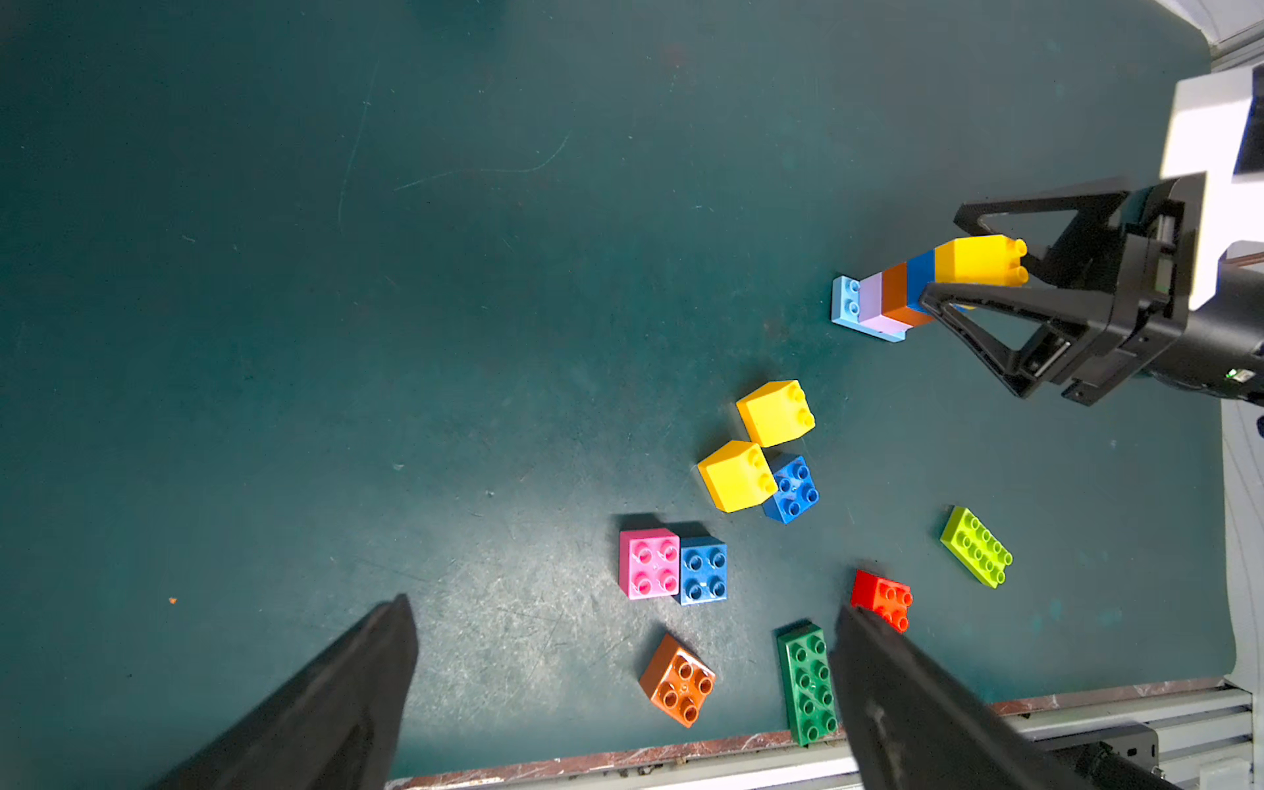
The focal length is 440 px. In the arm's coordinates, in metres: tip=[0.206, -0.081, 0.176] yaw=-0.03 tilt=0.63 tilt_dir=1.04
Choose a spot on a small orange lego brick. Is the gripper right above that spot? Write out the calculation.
Small orange lego brick: at (678, 681)
Going straight down, the gripper lands at: (531, 503)
Gap right in the image ≈ 0.083 m
Gap up in the image ≈ -0.098 m
Image right, in the arm's axes = (cos(yaw), sin(yaw)) = (cos(-0.03), sin(-0.03)) = (1.000, -0.030)
Image up, in the arm's axes = (-sin(yaw), cos(yaw)) = (0.030, 1.000)
Move = gap right * image right + gap up * image up = 0.083 * (1.000, -0.030) + (-0.098) * (0.030, 1.000) = (0.080, -0.100) m
New position = tip + move = (0.206, -0.081) + (0.080, -0.100) = (0.286, -0.181) m
Distance to move = sqrt(0.080^2 + (-0.100)^2) = 0.128 m
Lined up (within 0.02 m)? 0.128 >= 0.02, so no
